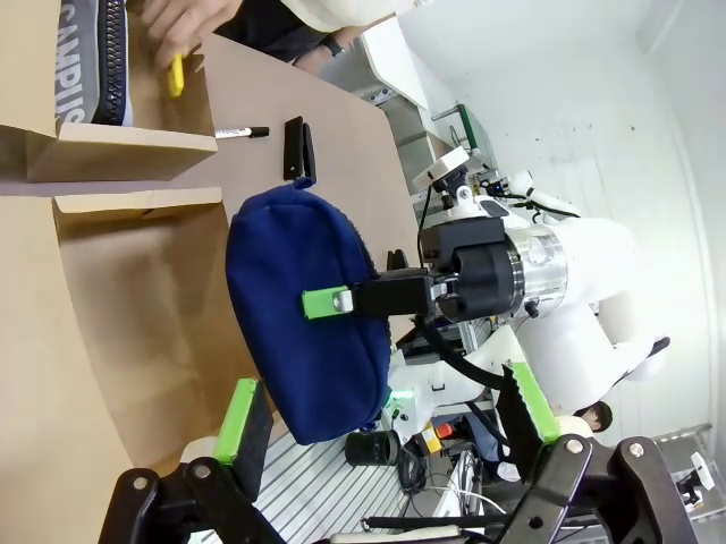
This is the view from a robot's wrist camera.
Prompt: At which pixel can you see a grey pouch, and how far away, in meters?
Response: column 96, row 51, 0.266 meters

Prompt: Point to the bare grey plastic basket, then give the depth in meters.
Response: This photo doesn't show any bare grey plastic basket.

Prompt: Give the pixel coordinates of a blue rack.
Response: There isn't a blue rack in this view.

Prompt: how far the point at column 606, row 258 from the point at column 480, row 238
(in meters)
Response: around 0.144 meters

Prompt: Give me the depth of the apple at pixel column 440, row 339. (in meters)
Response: I can't answer that: there isn't an apple in the photo.

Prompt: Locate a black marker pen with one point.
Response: column 241, row 133

